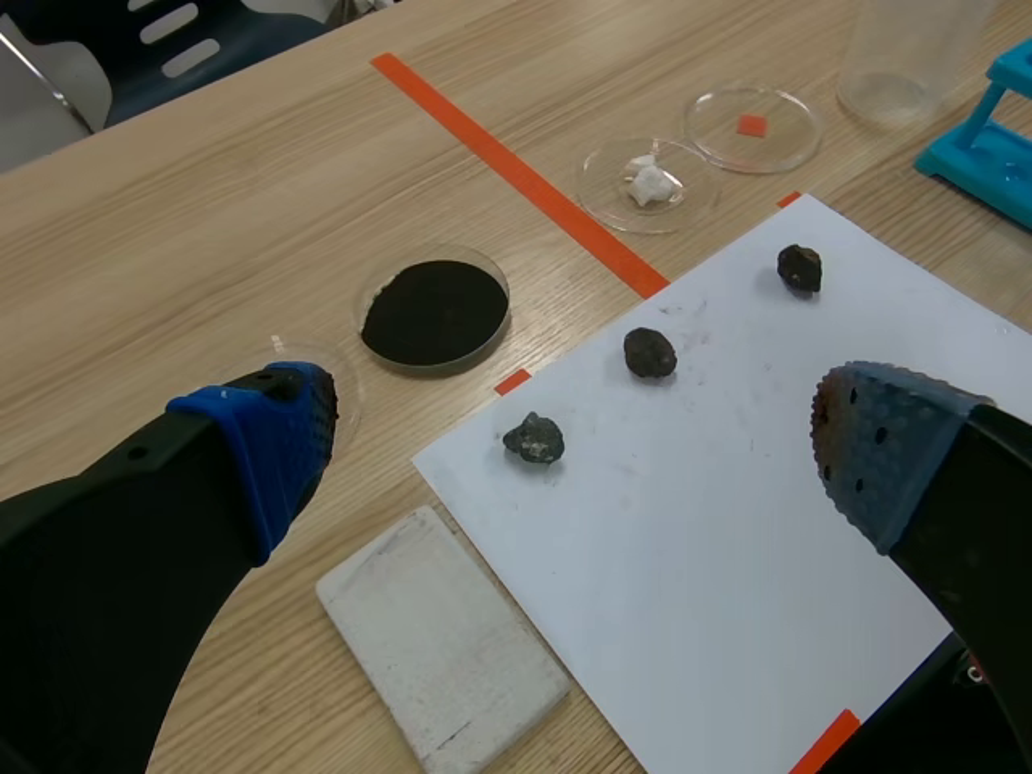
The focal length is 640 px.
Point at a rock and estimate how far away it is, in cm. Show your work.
Pixel: (536, 439)
Opposite edges: (517, 427), (562, 455)
Size in the image = √((562 − 517)² + (455 − 427)²) = 53 px
Physical size ≈ 2.5 cm
Distance from the camera = focal length × physical size ÷ size in the image = 640 × 2.5 ÷ 53 = 30.2 cm
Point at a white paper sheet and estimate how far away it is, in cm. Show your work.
Pixel: (682, 560)
Opposite edges: (649, 302), (918, 662)
Size in the image = √((918 − 649)² + (662 − 302)²) = 449 px
Physical size ≈ 21.1 cm
Distance from the camera = focal length × physical size ÷ size in the image = 640 × 21.1 ÷ 449 = 30.1 cm
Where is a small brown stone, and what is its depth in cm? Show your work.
Pixel: (800, 273)
Opposite edges: (799, 247), (799, 291)
Size in the image = 291 − 247 = 44 px
Physical size ≈ 2.4 cm
Distance from the camera = focal length × physical size ÷ size in the image = 640 × 2.4 ÷ 44 = 34.9 cm
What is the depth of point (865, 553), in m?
0.277
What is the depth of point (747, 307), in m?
0.354
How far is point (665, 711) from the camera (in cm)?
24.9
